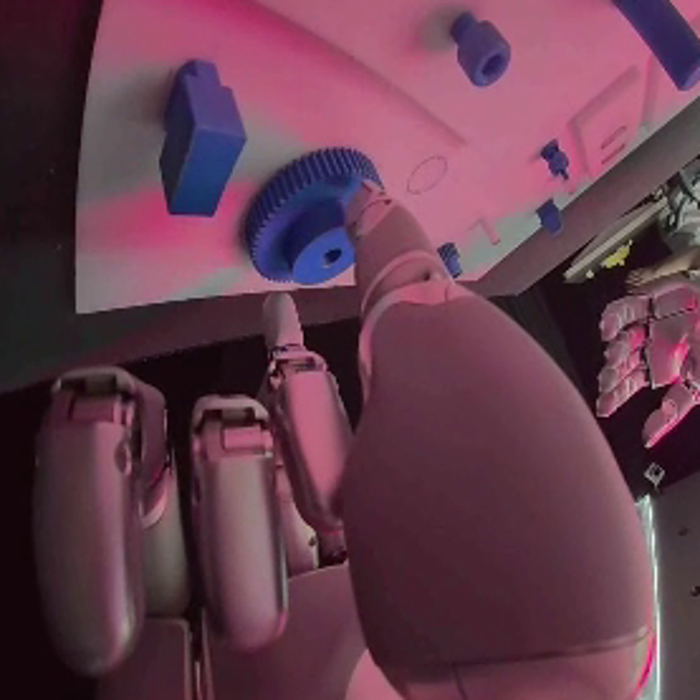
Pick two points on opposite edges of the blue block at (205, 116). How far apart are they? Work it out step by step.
True size ≈ 3.1 cm
Endpoints: (198, 214), (209, 61)
Size in pixels = √((209 − 198)² + (214 − 61)²) = 153 px
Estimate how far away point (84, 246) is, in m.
0.085
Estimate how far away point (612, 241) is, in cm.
136.5
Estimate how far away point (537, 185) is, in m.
0.239
